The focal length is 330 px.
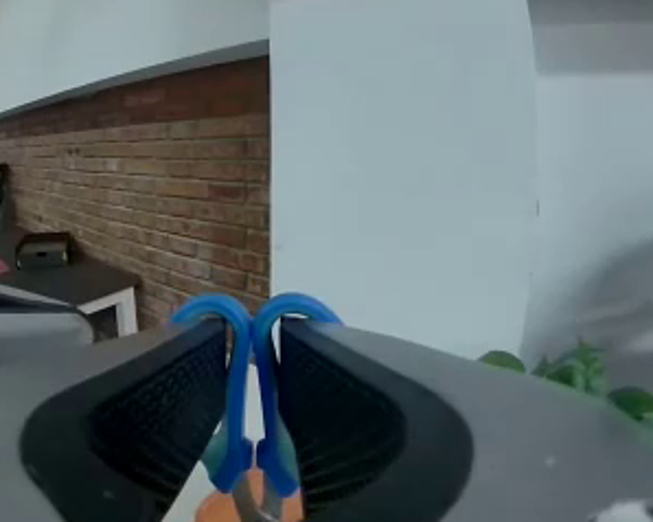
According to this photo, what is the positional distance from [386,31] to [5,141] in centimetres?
250.7

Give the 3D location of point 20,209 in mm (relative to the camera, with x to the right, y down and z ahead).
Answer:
(-1870, -195, 1520)

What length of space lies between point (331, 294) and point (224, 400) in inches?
18.16

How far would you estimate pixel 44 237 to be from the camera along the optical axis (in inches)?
43.41

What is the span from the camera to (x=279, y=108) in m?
0.518

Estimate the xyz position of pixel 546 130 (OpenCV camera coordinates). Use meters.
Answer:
(0.411, -0.208, 0.535)

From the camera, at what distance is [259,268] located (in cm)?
87.7

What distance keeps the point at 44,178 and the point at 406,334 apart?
1800mm

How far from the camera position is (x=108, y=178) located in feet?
3.459

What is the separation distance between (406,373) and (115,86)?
129.9 centimetres

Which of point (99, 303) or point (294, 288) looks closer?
point (294, 288)

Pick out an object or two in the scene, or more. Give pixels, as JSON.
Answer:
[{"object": "scissors", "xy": [255, 422]}]

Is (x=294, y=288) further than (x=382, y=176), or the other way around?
(x=294, y=288)

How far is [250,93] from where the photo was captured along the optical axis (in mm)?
733

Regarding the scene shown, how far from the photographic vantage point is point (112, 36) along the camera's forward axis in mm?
687

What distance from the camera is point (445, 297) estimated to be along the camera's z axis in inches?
19.74

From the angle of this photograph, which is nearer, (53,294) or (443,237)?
(443,237)

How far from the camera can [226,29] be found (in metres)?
0.558
